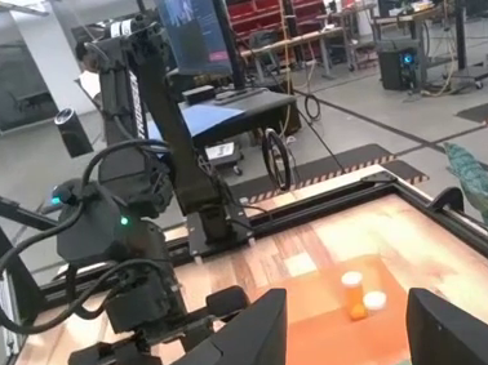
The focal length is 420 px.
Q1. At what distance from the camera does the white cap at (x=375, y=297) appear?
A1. 49.3 cm.

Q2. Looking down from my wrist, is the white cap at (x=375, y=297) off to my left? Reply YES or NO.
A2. NO.

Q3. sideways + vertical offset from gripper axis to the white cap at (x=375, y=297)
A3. 7.8 cm to the right; 18.5 cm down.

